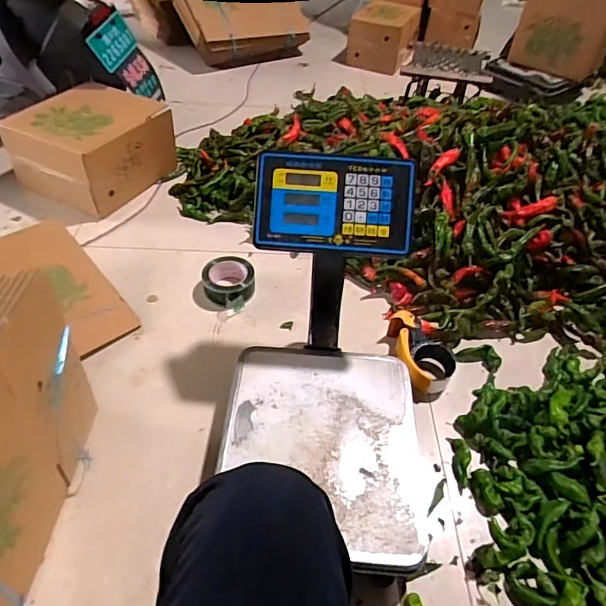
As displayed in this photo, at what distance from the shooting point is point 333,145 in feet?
3.975

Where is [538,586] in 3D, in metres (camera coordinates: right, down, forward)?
(0.336, 0.406, 0.680)

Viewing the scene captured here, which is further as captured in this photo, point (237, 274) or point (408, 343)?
point (237, 274)

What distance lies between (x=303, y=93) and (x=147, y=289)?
3.248 feet

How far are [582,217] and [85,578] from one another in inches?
44.52

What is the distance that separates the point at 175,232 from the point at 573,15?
1409 mm

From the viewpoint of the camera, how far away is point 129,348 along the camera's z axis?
945 millimetres

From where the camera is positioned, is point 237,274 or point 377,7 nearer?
point 237,274

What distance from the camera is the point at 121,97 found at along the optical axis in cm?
126.0

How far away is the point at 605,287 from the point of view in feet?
3.373

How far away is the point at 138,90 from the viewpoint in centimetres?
132.1

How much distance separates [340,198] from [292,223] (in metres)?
0.082

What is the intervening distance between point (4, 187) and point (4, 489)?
3.391ft

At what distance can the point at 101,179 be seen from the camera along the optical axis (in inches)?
44.74

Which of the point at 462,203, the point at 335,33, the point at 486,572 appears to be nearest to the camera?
the point at 486,572

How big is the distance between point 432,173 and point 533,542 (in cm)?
73.8

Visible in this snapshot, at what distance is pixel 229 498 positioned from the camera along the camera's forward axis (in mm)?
337

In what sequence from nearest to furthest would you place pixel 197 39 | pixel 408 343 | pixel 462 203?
pixel 408 343
pixel 462 203
pixel 197 39

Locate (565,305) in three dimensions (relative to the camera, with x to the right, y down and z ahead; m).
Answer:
(0.560, 0.004, 1.008)

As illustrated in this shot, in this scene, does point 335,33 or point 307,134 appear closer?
point 307,134

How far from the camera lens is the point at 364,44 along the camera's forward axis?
175.0cm

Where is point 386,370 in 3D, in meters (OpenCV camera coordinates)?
(0.149, 0.120, 0.845)

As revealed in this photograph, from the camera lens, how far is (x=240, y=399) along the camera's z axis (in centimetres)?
78.2
